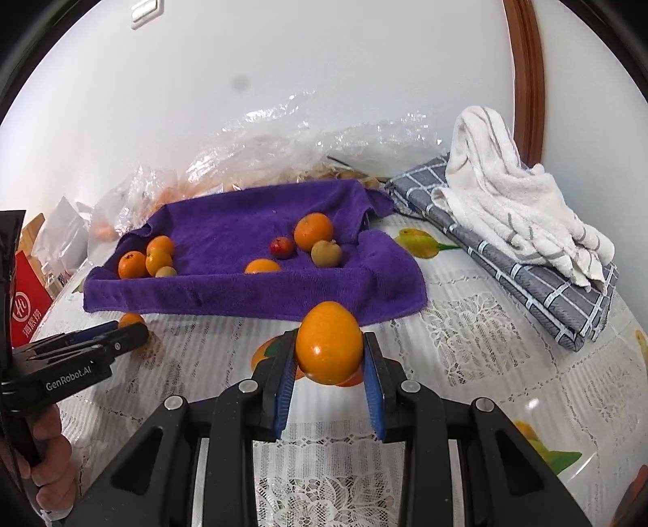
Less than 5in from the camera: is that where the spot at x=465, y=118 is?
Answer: No.
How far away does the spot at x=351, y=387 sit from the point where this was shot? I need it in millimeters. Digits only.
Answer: 145
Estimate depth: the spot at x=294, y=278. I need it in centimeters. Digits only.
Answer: 17.8
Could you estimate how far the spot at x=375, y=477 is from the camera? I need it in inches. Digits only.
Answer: 3.9
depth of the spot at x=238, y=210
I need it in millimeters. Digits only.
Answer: 348
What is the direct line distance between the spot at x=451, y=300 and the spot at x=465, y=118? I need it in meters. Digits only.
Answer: 0.246
